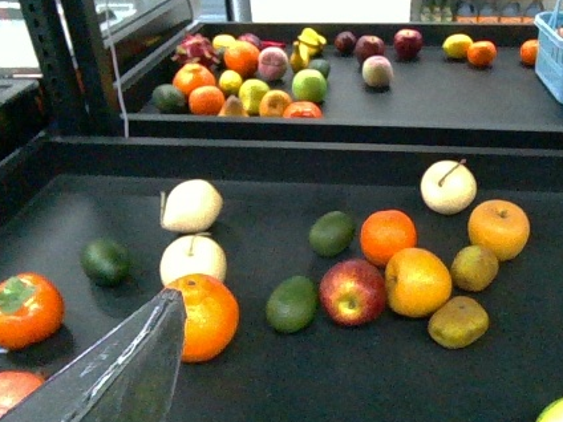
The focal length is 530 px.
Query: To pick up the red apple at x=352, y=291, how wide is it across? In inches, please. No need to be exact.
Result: 3 inches
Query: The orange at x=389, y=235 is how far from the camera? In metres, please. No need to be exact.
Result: 0.73 metres
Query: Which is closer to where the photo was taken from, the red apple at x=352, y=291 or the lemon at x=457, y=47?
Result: the red apple
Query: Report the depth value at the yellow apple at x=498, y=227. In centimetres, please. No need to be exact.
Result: 75 centimetres
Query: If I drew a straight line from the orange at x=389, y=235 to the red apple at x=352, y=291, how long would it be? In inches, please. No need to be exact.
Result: 5 inches
